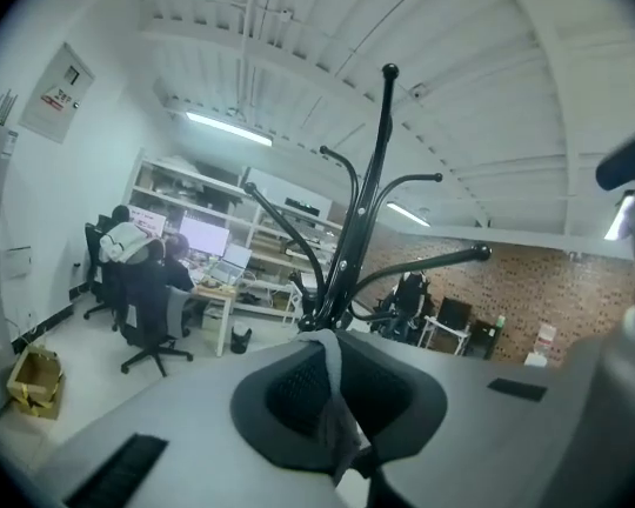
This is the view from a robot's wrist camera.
How far away from the viewer does the black coat rack at pixel (359,218) sit? Tell me briefly. It's roughly 0.28 metres from the lens.
How far away from the viewer does the spot at (276,174) sit? Tell me briefly. It's roughly 3.14 metres from the lens.
How far away from the viewer does the spot at (278,176) sit? Tell me briefly. It's roughly 3.18 metres from the lens.
How far away from the viewer does the spot at (445,212) sit? Tell me briefly. It's roughly 3.03 metres from the lens.
How far away from the viewer does the spot at (460,289) sit? Tell me briefly. It's roughly 2.77 metres from the lens.
How far away from the viewer does the spot at (296,248) sit? Tell me briefly. It's roughly 2.80 metres from the lens.
How far from the camera would you say the spot at (321,85) is? Tell me briefly. The depth is 1.16 metres.
